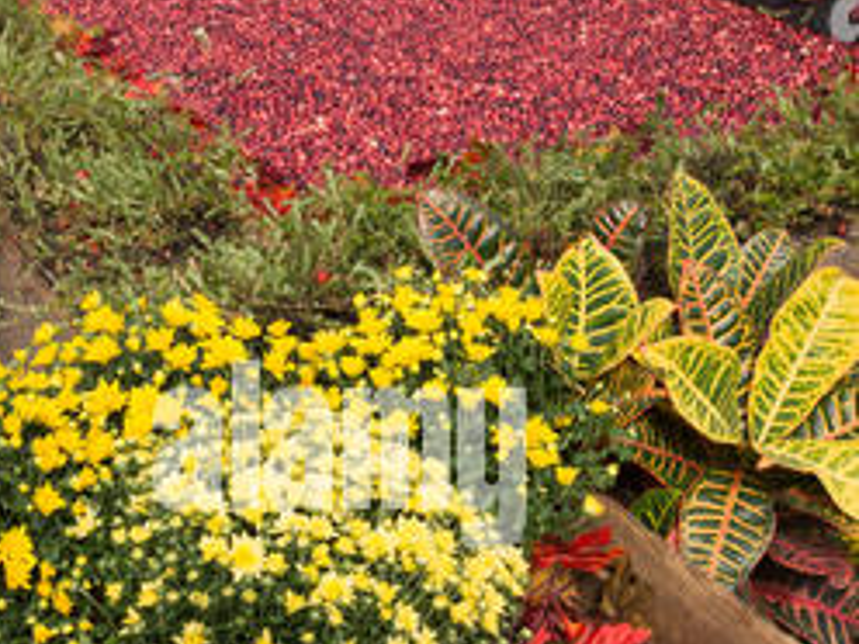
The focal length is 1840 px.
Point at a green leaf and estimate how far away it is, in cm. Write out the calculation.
Pixel: (590, 306)
Endpoints: (583, 237), (597, 375)
Apparent span = √((597 − 583)² + (375 − 237)²) = 139 px
Actual span ≈ 17.3 cm
Depth = focal length × actual span / apparent span = 1840 × 17.3 / 139 = 229.0 cm
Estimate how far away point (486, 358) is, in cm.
217.6
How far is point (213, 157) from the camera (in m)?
3.04
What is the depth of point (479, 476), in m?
2.06
